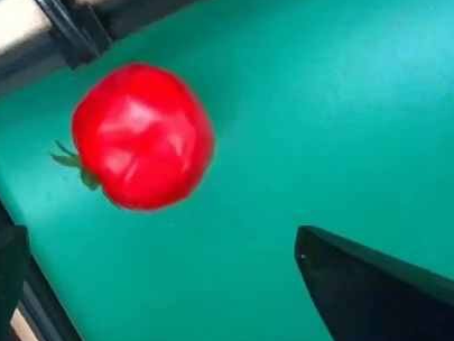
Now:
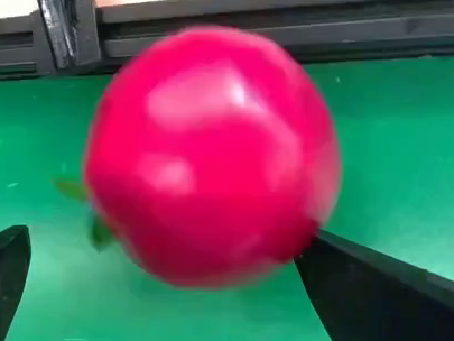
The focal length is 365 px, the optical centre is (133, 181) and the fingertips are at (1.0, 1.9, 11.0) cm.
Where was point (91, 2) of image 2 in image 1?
[87, 5]
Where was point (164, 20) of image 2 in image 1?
out of view
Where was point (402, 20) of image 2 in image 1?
out of view
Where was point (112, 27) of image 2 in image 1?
[110, 14]
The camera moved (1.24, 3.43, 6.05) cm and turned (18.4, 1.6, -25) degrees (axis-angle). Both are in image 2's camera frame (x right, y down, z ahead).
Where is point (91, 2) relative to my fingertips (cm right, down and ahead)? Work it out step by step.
Same point in image 1: (87, 5)
Lens distortion: small
Without the rotation = (87, 5) rotated by (-18.4, -1.6, 25) degrees = (129, 126)
Disparity in y = 126 - 2 = 124 px
Pixels from centre = 126 - 181 = -55 px
Depth = (focal length × move down - pixels from centre × move ahead) / disparity = (365 × 3.43 - (-55) × 6.05) / 124 = (1251.95 - (-332.75)) / 124 = 1584.7 / 124 = 12.8 cm
Right of the camera = (x - centre x) × depth / focal length = (91 - 133) × 12.8 / 365 = -1.5 cm
Down from the camera = (y - centre y) × depth / focal length = (2 - 181) × 12.8 / 365 = -6.3 cm
Offset = (right, down, depth) - fingertips = (-1.5, -6.3, 12.8) - (1.0, 1.9, 11.0) = (-2.5, -8.2, 1.8) cm
Between the fingers? no
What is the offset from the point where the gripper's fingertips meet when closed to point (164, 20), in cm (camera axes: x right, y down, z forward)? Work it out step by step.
Same point in image 1: out of view, so can't triangulate
Estimated depth ≈ 13.0 cm
Right of the camera = (x - centre x) × depth / focal length = (164 - 133) × 13.0 / 365 = 1.1 cm
Down from the camera = (y - centre y) × depth / focal length = (20 - 181) × 13.0 / 365 = -5.7 cm
Offset = (right, down, depth) - fingertips = (1.1, -5.7, 13.0) - (1.0, 1.9, 11.0) = (0.1, -7.6, 2.0) cm
Between the fingers? no
